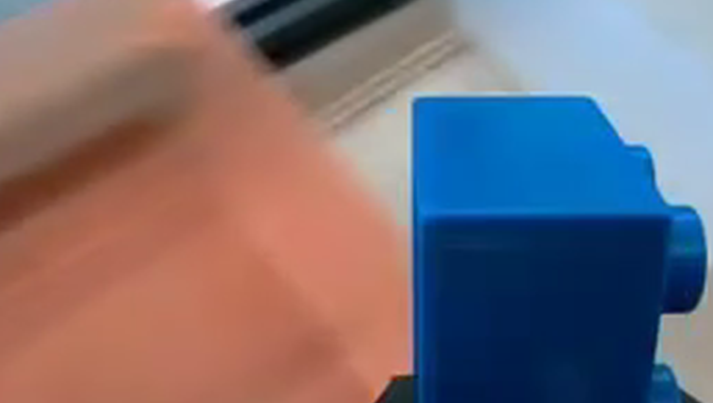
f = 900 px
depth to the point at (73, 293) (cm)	26.4
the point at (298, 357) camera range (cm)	25.6
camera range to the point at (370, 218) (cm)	21.5
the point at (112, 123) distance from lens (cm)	27.8
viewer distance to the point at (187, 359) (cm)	25.5
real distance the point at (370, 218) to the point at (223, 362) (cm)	7.0
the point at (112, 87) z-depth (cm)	26.8
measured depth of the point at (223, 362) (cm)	25.5
